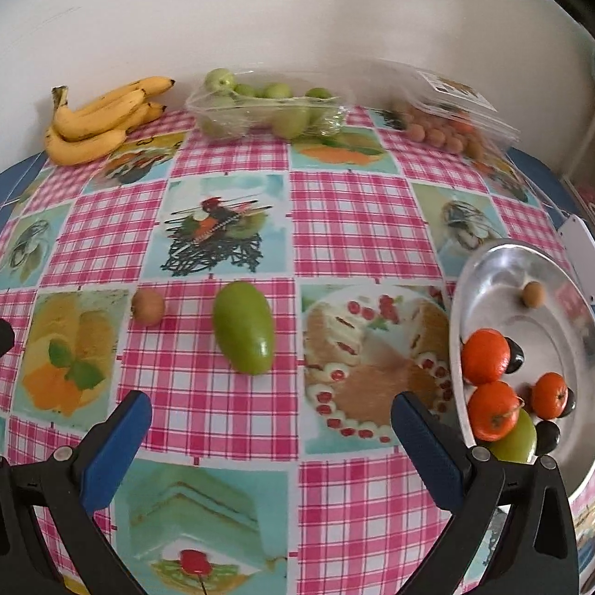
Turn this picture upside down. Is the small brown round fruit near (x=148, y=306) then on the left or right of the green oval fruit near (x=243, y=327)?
right
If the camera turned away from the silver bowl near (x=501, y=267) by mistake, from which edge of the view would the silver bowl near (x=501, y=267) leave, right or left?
right
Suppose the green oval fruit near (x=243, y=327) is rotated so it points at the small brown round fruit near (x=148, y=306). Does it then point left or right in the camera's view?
left
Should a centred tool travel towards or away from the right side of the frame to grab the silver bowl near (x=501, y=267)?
towards
